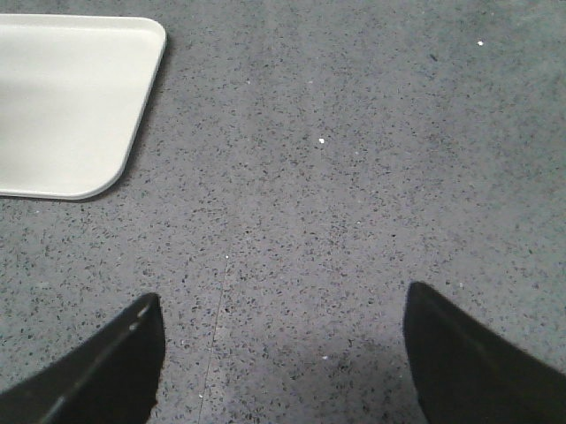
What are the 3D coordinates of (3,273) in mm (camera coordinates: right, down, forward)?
(-201, 50, 311)

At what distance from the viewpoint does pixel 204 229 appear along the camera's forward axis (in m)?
0.324

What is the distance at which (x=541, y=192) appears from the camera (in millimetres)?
330

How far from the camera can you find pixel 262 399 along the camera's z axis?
10.16 inches

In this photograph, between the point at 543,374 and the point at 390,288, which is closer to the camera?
the point at 543,374

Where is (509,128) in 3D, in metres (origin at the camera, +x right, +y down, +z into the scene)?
(0.188, -0.062, 0.366)

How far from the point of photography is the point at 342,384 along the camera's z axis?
261mm

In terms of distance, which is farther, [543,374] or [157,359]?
[157,359]

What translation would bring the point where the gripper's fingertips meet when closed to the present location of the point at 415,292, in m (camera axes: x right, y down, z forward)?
(0.032, -0.009, -0.009)

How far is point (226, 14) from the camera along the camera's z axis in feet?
1.545

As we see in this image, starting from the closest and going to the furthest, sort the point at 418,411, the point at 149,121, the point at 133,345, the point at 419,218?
the point at 133,345 < the point at 418,411 < the point at 419,218 < the point at 149,121

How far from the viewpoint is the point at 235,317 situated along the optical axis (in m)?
0.286

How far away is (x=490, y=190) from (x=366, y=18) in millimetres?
233

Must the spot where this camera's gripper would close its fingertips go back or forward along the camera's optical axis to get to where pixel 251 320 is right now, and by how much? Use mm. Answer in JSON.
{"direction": "forward", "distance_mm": 167}

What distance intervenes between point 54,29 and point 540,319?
1.697ft

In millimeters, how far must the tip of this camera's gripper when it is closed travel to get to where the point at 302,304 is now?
176

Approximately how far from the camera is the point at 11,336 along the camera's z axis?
0.286m

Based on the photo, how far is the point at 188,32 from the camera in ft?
1.498

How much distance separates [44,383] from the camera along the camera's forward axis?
0.242 ft

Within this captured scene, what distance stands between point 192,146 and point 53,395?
0.313 metres

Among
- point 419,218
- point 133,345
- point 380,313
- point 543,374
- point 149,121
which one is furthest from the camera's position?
point 149,121

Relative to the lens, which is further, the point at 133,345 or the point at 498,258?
the point at 498,258

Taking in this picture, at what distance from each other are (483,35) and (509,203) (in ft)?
0.660

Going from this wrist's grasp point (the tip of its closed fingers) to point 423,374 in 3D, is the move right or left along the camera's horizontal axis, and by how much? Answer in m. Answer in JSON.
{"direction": "right", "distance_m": 0.032}

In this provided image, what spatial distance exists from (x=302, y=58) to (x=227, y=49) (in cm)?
7.7

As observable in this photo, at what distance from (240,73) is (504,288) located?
0.958 feet

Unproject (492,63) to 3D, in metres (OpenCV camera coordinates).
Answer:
(0.194, -0.132, 0.412)
